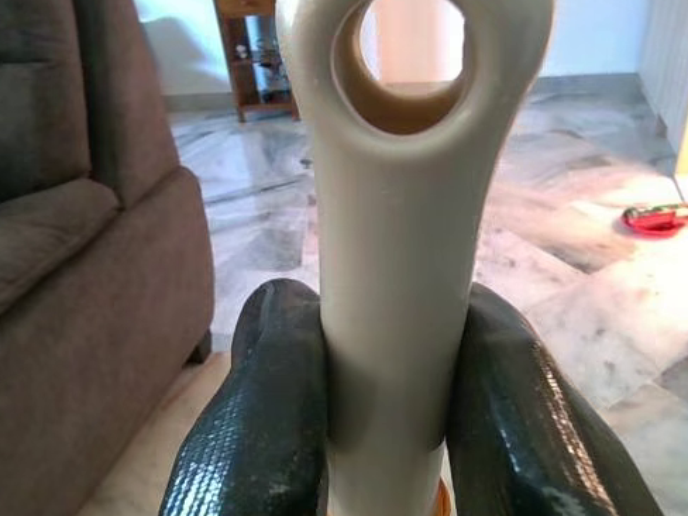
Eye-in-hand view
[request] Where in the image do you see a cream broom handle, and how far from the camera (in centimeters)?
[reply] x=399, y=227, 6.6 cm
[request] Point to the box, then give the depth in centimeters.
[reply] I'd need a view that shows the box, and this one doesn't.
